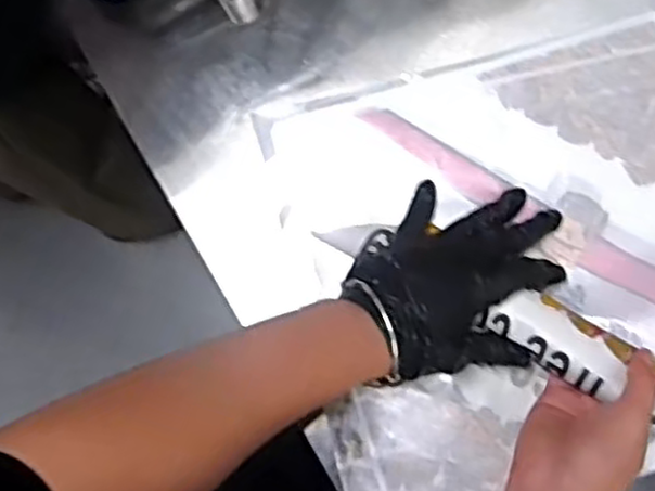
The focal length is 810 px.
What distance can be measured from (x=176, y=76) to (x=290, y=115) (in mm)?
87

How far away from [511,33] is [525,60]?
0.074 feet

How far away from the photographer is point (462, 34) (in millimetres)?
568

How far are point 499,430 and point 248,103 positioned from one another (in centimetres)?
28.2

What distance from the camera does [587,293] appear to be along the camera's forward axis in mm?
526

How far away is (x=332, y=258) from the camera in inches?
21.71

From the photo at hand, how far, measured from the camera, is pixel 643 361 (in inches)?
19.22

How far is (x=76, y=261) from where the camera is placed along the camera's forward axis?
4.934 feet

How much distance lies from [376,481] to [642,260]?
22.9cm

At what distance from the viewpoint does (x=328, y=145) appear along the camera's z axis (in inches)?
22.32

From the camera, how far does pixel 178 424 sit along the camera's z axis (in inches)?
14.06

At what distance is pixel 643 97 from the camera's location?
21.34 inches

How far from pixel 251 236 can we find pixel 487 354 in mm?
179

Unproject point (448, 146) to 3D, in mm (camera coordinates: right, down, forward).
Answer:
(86, -69, 559)

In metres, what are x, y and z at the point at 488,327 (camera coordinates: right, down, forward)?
(0.105, 0.053, 0.513)

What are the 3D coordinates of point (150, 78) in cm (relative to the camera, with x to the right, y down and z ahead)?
(-12.2, -11.9, 59.0)

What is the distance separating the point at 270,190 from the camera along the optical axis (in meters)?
0.56

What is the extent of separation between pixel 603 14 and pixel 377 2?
0.536 feet
